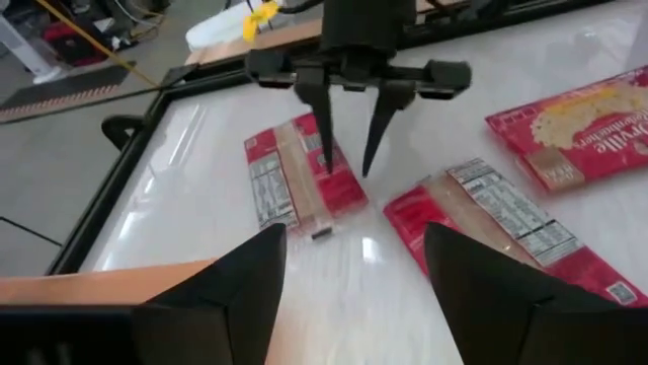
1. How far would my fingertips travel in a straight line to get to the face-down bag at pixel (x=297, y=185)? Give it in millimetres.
Distance is 228 millimetres.
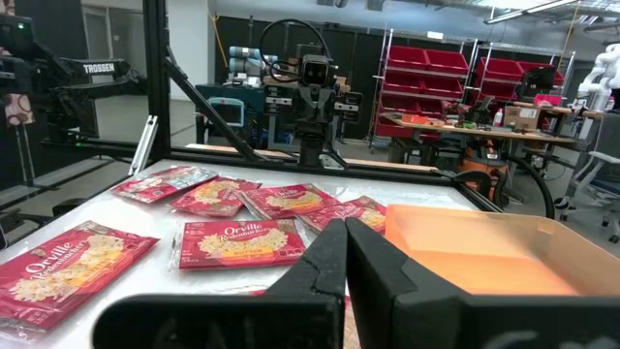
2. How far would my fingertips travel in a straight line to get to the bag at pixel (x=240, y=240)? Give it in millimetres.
Distance is 328 millimetres.
